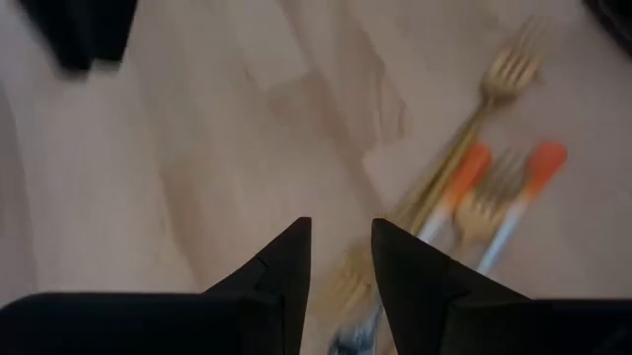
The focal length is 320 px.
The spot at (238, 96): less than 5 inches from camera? nope
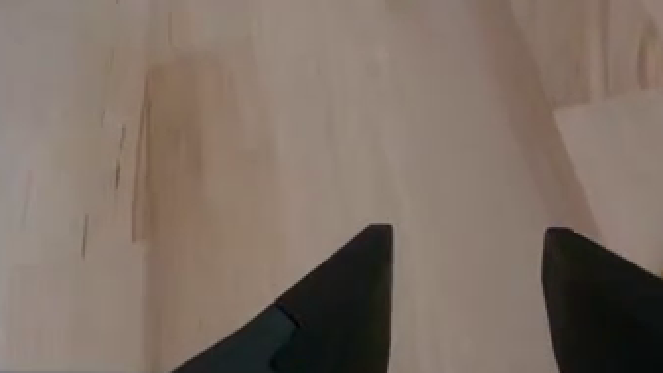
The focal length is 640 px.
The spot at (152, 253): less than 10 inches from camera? yep
